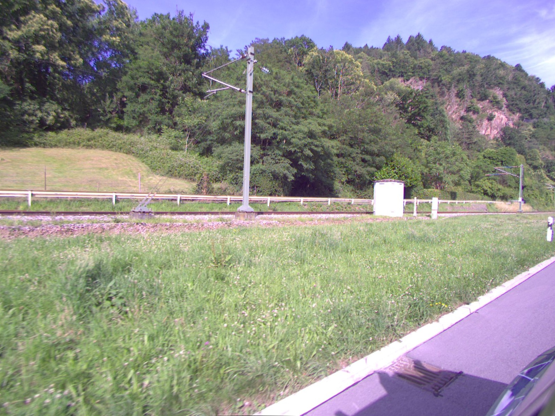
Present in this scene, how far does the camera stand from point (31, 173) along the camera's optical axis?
2574 centimetres

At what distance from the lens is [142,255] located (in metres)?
6.00

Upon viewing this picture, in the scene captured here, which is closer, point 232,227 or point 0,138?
point 232,227

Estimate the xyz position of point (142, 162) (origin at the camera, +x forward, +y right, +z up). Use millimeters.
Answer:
(36254, -14634, 4782)

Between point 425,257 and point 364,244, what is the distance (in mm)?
1489

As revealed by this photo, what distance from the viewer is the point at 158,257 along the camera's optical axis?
605 cm

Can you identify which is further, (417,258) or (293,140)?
(293,140)

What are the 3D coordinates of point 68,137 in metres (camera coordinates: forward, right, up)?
(38.58, -24.46, 7.98)

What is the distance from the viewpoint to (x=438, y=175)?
6552 cm

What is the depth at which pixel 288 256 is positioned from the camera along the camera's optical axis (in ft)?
24.7

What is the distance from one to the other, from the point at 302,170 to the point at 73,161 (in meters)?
22.6

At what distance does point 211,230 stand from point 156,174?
24.5 m

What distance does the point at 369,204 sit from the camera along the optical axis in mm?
38355

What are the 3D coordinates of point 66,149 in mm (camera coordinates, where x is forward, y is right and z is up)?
(37310, -23902, 6405)

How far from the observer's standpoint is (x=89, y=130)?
40.2 meters

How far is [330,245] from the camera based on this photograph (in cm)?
871

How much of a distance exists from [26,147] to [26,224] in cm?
3395

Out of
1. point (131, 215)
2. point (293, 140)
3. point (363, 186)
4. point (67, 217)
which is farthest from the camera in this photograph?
point (363, 186)

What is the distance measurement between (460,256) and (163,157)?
31.8 metres

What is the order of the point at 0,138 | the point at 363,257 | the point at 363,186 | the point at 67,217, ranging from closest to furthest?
1. the point at 363,257
2. the point at 67,217
3. the point at 0,138
4. the point at 363,186

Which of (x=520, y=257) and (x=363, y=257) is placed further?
(x=520, y=257)

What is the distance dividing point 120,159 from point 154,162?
4.43 metres

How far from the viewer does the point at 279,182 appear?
33.8 m
